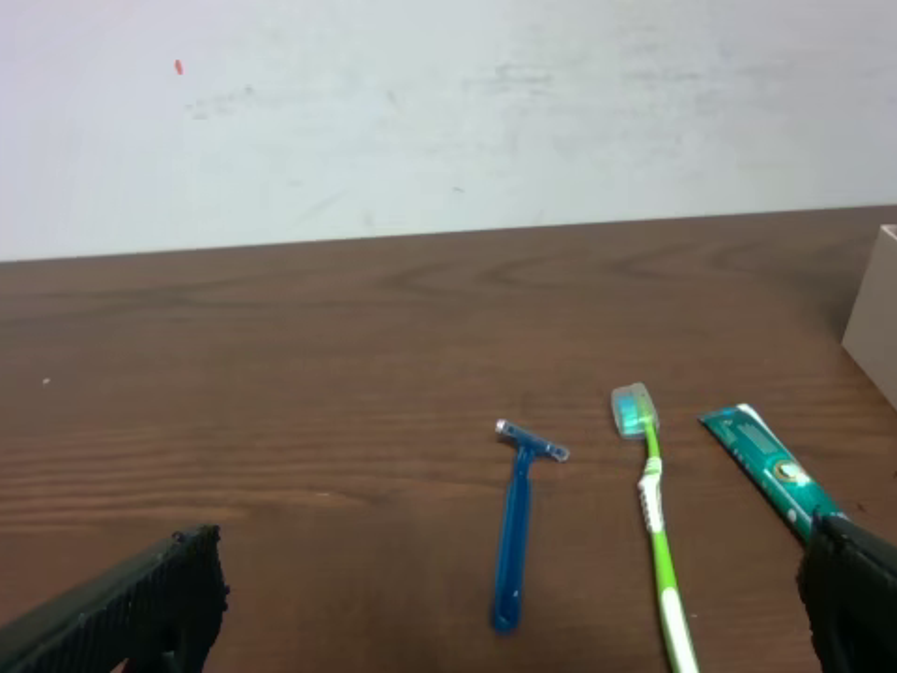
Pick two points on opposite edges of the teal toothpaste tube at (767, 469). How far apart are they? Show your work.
Real span ≈ 2.4 cm
Opposite edges: (754, 481), (788, 452)
Apparent span = √((788 − 754)² + (481 − 452)²) = 45 px
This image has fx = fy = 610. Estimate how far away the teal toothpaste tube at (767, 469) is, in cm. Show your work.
Depth = focal length × real span / apparent span = 610 × 2.4 / 45 = 32.5 cm
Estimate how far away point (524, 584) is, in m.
0.280
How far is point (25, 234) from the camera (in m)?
0.574
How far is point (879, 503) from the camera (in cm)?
31.3
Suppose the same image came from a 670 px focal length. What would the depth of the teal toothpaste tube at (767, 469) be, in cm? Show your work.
Depth = focal length × real span / apparent span = 670 × 2.4 / 45 = 35.7 cm
